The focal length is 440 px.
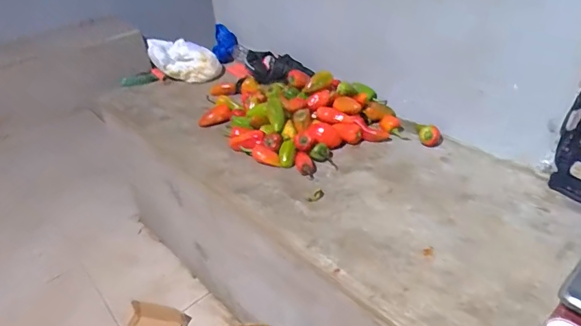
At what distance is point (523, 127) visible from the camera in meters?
0.798

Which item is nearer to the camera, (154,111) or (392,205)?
(392,205)

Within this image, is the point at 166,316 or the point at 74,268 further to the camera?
the point at 74,268

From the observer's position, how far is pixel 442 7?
0.870 meters

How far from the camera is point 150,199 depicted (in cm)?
133.9

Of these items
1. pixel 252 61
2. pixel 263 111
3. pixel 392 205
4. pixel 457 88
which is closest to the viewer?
pixel 392 205

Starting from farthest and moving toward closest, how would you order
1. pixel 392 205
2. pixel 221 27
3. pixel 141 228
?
1. pixel 141 228
2. pixel 221 27
3. pixel 392 205

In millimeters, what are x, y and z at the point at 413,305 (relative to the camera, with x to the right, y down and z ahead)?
(172, 199, 615)

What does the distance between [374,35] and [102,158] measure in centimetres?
88.2

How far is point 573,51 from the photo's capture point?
715 millimetres

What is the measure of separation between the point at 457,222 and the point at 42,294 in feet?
4.229

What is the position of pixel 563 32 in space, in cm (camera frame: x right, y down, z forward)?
(44.7, -21.4, 72.1)

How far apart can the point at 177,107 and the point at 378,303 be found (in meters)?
0.665

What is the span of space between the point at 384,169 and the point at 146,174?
719 millimetres

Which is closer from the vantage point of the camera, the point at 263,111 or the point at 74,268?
the point at 263,111

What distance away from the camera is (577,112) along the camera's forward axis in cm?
67.6

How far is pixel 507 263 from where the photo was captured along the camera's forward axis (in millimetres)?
671

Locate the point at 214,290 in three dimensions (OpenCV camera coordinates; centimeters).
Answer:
(-21.0, 35.2, 121.9)

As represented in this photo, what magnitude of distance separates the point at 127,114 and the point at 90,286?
61.1cm

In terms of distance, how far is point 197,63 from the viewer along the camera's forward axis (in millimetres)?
1254

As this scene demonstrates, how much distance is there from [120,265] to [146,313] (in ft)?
0.992

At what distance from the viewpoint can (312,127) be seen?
3.087 ft

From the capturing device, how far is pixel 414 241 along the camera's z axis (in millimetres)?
718
